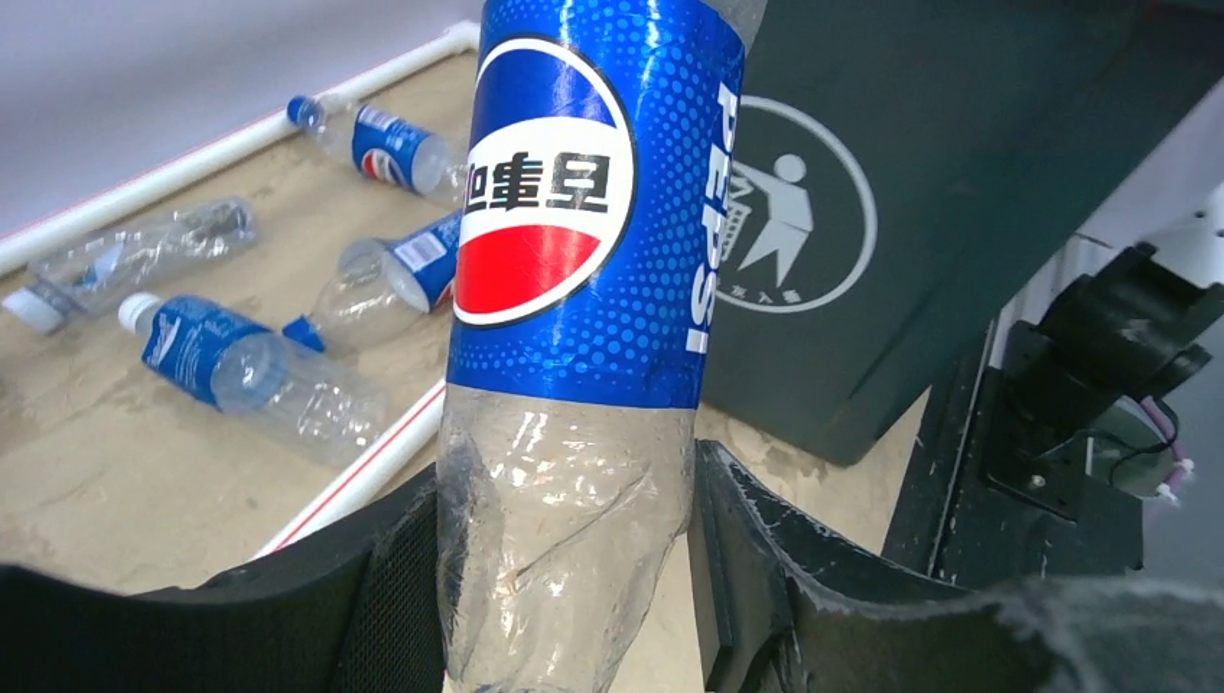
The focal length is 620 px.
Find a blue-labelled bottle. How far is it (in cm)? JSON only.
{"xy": [244, 368], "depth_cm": 40.6}
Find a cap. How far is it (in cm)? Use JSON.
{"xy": [28, 306], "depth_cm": 44.5}
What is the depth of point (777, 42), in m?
0.264
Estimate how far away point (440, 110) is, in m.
0.732
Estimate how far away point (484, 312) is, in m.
0.115
